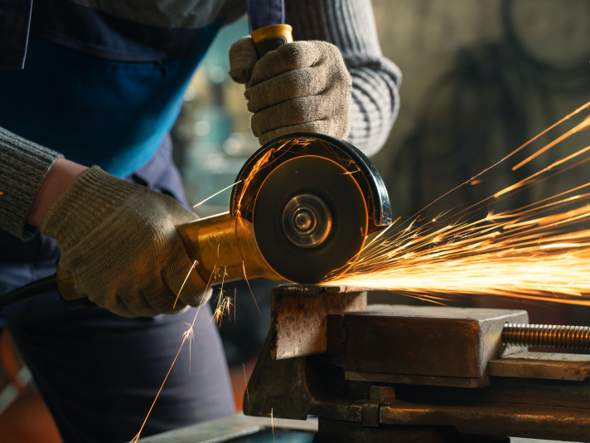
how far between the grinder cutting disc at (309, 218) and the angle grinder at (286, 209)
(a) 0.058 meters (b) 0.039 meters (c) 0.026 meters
(c)
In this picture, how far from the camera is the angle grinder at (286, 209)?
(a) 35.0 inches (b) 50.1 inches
(a)
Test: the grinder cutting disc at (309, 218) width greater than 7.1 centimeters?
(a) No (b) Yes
(b)
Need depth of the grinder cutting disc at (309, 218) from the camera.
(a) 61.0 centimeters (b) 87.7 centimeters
(b)
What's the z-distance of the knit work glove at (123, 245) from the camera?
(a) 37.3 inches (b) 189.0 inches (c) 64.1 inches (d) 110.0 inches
(a)
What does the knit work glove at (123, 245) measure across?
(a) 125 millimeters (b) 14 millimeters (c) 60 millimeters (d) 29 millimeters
(a)
